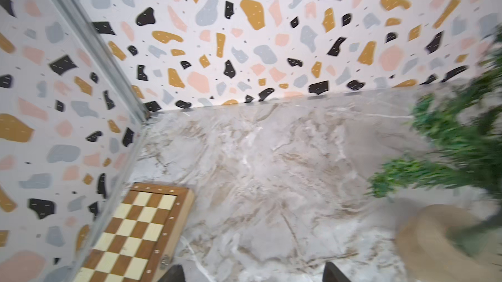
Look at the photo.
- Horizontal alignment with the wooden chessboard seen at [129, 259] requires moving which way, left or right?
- Left
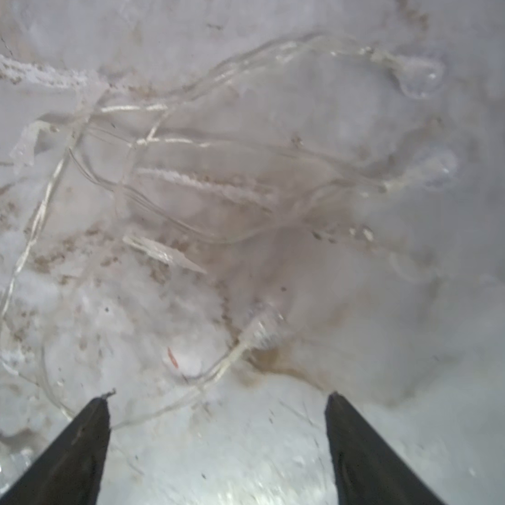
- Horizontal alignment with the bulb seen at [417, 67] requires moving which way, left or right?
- Right
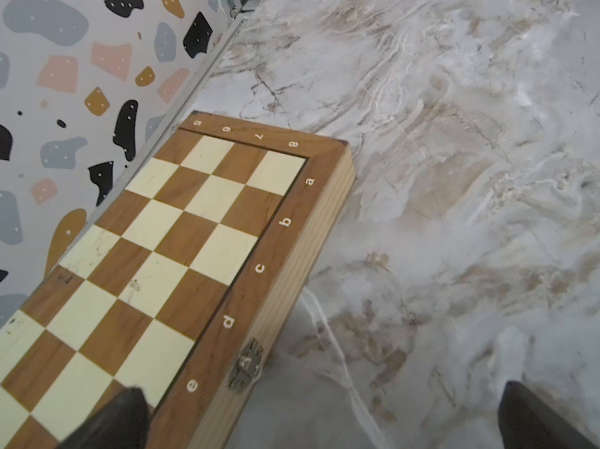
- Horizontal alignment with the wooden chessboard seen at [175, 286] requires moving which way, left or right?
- Left
